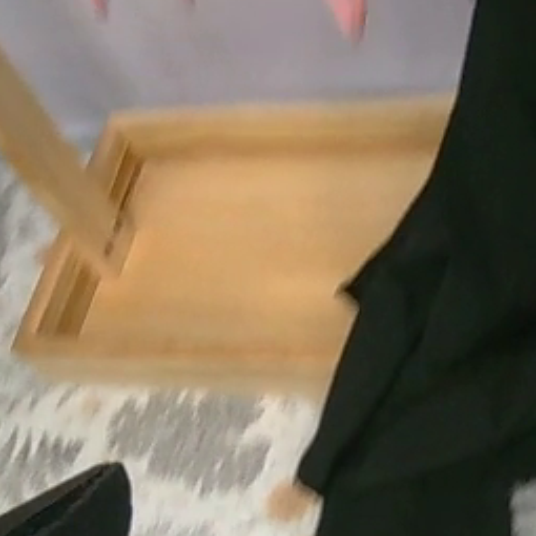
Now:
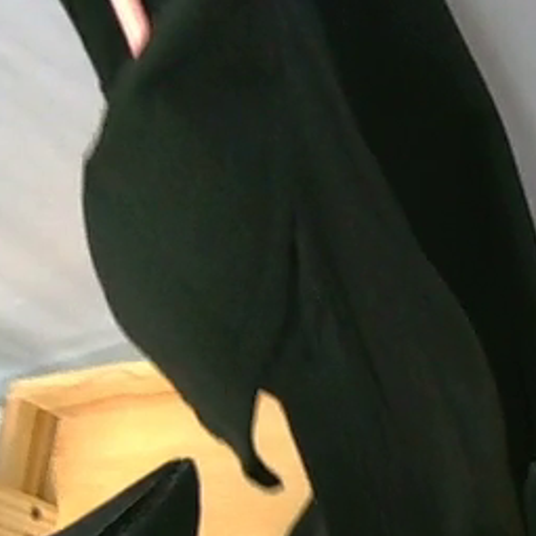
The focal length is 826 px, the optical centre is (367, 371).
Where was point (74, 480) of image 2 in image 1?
[151, 212]
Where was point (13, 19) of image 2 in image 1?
out of view
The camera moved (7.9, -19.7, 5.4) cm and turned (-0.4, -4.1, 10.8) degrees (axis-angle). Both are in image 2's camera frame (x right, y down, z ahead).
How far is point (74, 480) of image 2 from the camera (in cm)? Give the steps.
In image 1: (151, 212)
Lens distortion: small
Corrected for the turn = (151, 212) rotated by (0.4, 4.1, -10.8) degrees = (187, 246)
Shift in y = 246 - 480 = -234 px
Pixels from centre = 246 - 371 = -125 px
Depth = (focal length · move down - pixels from centre · move ahead) / shift = (826 · (-19.7) - (-125) · 5.4) / (-234) = (-16272.2 - (-675)) / (-234) = -15597.2 / (-234) = 66.7 cm
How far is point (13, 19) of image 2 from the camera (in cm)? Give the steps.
In image 1: out of view, so can't triangulate
Depth ≈ 42.4 cm
